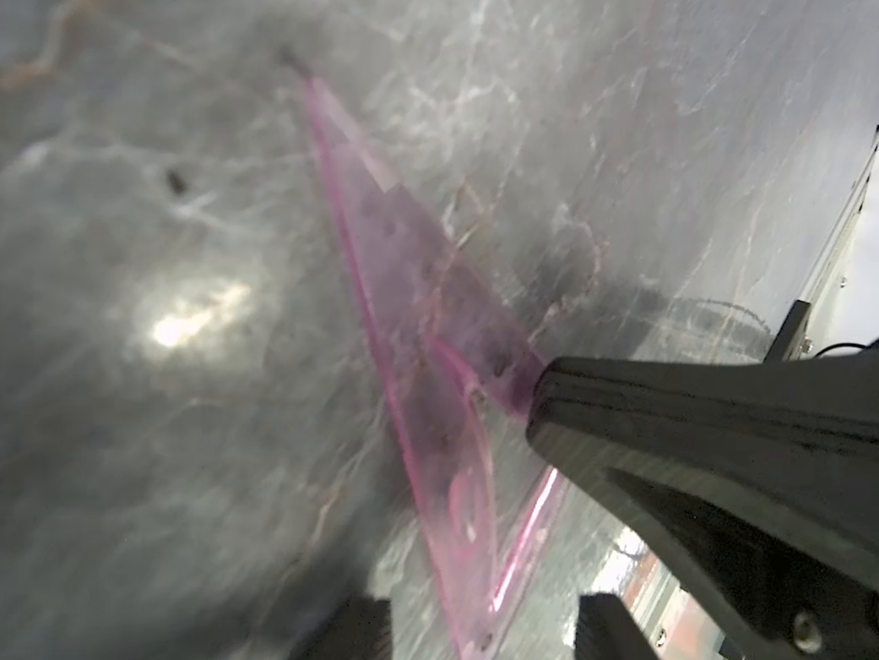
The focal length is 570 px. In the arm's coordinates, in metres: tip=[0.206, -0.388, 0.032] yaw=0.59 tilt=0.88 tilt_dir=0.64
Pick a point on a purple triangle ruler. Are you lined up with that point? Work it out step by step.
Purple triangle ruler: pixel (451, 346)
Spot straight below the gripper: (411, 578)
Error right in the picture: about 0.010 m
Error up in the picture: about 0.040 m
Picture right, in the arm's axes = (cos(yaw), sin(yaw)) = (cos(0.59), sin(0.59)) = (0.831, 0.556)
Picture up, in the arm's axes = (-sin(yaw), cos(yaw)) = (-0.556, 0.831)
Move = error right * picture right + error up * picture up = 0.010 * (0.831, 0.556) + 0.040 * (-0.556, 0.831) = (-0.014, 0.039) m
Goal = tip + move = (0.206, -0.388) + (-0.014, 0.039) = (0.192, -0.349) m
Length of the move = sqrt((-0.014)^2 + 0.039^2) = 0.041 m
Lined up (within 0.02 m)? 0.041 >= 0.02, so no
